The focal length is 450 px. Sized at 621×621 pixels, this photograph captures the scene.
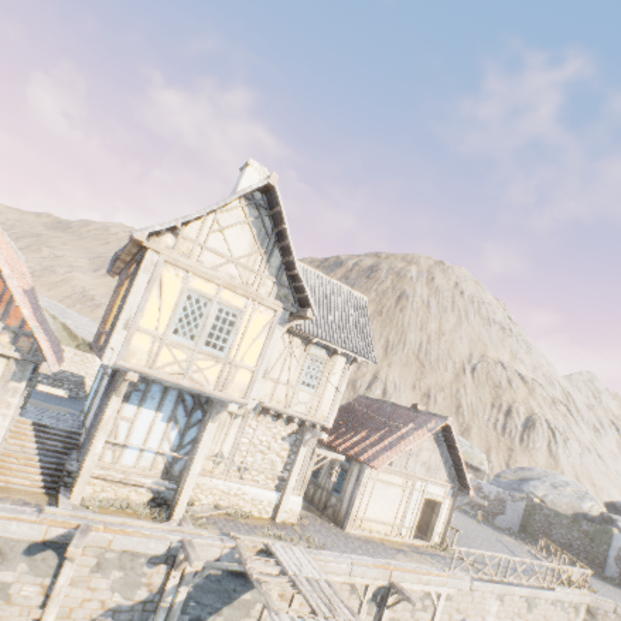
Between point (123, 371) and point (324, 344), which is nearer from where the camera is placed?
point (123, 371)

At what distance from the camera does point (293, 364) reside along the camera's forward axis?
17.0m

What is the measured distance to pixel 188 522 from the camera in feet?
42.6

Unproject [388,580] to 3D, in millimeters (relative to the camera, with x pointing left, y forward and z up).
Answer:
(-2745, 14816, -9520)

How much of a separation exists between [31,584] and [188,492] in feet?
13.3

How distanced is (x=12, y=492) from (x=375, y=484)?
12.9 m

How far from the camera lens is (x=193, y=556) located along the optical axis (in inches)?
435

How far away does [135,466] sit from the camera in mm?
13679

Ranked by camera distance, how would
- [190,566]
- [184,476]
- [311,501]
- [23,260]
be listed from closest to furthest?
[190,566], [184,476], [23,260], [311,501]

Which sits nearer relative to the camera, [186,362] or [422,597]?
[186,362]

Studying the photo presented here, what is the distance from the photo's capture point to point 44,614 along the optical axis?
413 inches

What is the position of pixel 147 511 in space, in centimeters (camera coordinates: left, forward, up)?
(467, 1315, -589)

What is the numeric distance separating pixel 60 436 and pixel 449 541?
19363mm

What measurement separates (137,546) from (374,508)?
10.7 m

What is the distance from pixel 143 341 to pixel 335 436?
517 inches

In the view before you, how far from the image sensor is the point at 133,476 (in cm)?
1331

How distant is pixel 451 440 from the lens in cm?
2008

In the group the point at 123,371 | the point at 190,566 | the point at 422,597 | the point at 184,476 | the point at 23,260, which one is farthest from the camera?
the point at 23,260

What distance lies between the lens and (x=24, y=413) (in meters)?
15.1

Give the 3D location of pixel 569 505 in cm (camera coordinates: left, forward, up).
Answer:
(-2102, 3336, -1585)

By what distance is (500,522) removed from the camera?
34425mm

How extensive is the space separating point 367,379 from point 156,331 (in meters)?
57.9
